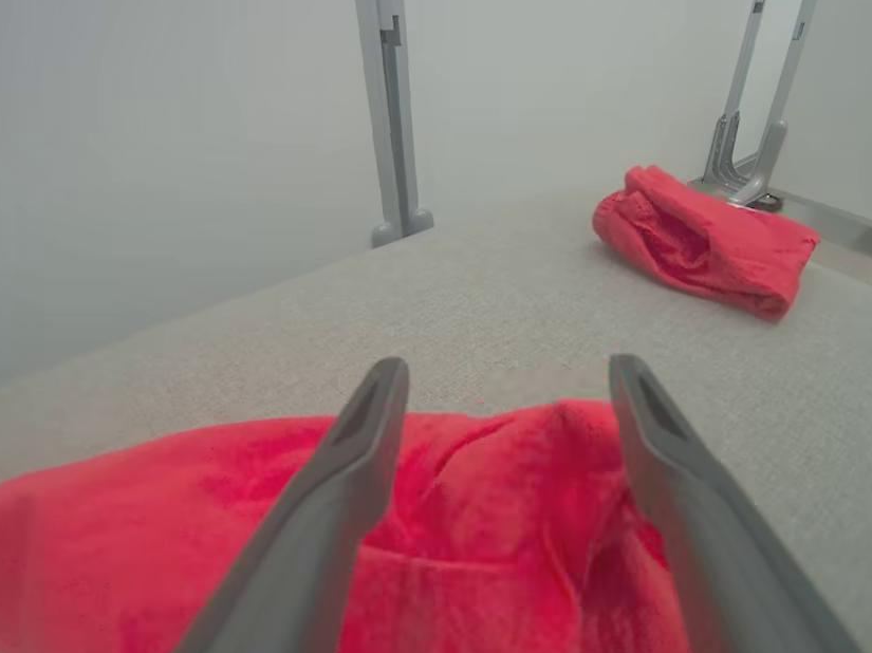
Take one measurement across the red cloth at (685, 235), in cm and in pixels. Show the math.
Physical span ~ 15.2 cm
Endpoints: (601, 203), (798, 278)
Span in pixels = sqrt((798 - 601)**2 + (278 - 203)**2) = 211 px
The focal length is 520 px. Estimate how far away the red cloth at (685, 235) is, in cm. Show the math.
Depth = focal length * physical span / span in pixels = 520 * 15.2 / 211 = 37.5 cm
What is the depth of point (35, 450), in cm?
25.2
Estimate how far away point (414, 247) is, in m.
0.447
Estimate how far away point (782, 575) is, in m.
0.061
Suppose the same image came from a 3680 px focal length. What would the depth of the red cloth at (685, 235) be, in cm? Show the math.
Depth = focal length * physical span / span in pixels = 3680 * 15.2 / 211 = 265.1 cm
